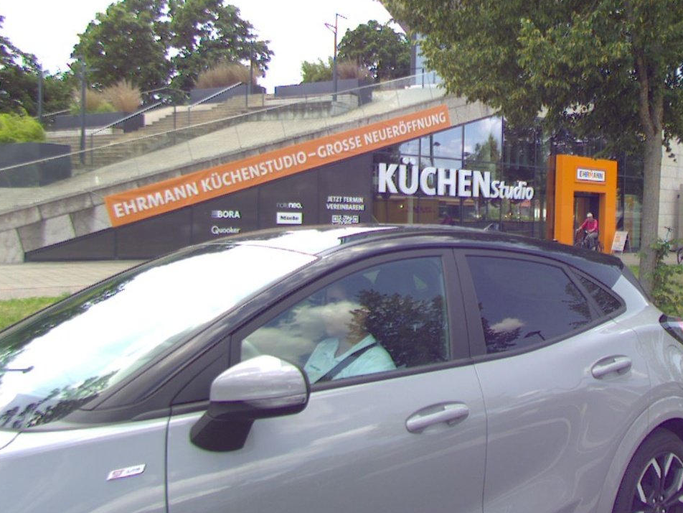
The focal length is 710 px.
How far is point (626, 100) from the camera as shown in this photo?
378 inches

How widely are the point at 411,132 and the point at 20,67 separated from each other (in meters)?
32.9

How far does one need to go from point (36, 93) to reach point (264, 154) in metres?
33.7

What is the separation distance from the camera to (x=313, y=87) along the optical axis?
27.3m

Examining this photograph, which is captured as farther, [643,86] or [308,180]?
[308,180]

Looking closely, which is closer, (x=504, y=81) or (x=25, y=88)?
(x=504, y=81)

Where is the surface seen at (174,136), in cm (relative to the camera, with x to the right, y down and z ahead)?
(-547, -386, 2467)

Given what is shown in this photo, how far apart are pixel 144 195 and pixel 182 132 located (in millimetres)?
6545

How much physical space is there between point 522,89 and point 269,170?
1311cm

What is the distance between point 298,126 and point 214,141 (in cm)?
273

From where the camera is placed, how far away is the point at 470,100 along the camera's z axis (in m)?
9.72

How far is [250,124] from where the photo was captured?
1028 inches

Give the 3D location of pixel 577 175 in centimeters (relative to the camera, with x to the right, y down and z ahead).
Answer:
(985, -323, 2869)

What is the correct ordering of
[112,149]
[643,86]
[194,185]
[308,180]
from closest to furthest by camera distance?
1. [643,86]
2. [194,185]
3. [308,180]
4. [112,149]

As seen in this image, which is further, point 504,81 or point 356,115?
point 356,115

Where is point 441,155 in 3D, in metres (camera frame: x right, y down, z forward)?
(3.58, -3.45, 25.04)

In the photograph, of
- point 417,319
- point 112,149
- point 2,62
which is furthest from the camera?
point 2,62

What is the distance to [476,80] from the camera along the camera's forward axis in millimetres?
9603

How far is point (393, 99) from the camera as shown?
26.6 m

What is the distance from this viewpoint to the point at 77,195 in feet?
62.4

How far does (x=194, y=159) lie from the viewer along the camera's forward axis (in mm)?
20864

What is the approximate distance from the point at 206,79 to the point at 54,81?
16.5 m

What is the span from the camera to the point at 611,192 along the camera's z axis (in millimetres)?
30274
